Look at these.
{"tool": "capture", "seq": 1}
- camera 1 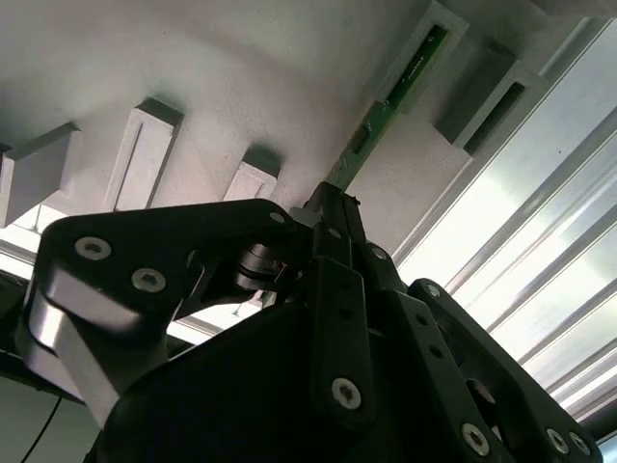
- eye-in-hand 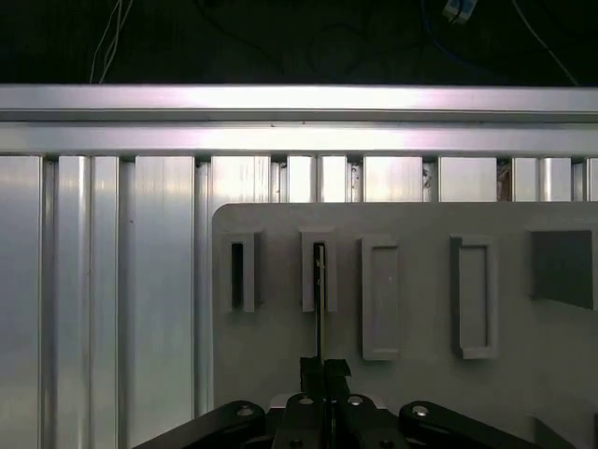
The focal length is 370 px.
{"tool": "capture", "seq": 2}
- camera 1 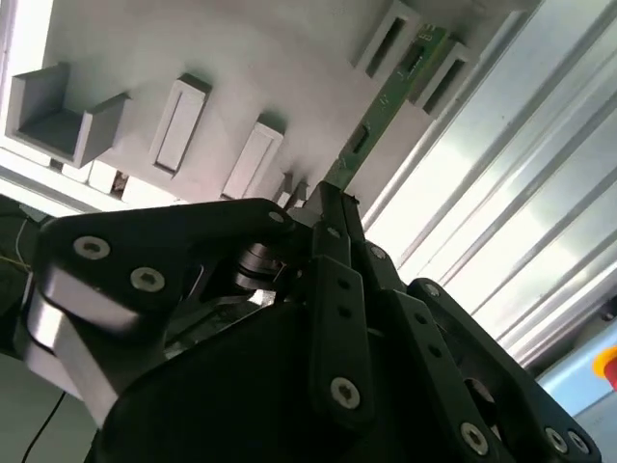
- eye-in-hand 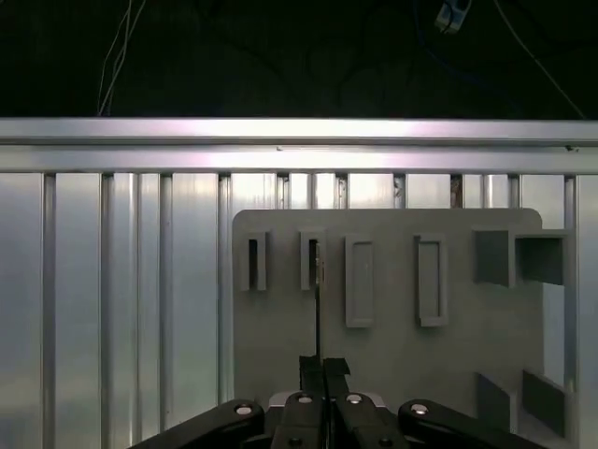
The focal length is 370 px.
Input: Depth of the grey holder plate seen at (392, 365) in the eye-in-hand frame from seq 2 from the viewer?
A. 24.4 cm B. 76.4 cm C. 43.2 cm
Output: A.
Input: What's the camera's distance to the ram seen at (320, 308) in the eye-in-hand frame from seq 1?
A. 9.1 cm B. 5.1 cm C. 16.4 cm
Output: C.
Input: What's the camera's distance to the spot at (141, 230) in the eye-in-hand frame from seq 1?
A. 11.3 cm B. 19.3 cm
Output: B.
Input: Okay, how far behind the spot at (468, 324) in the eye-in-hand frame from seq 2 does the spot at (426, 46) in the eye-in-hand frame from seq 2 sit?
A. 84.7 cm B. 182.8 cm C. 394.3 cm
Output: A.
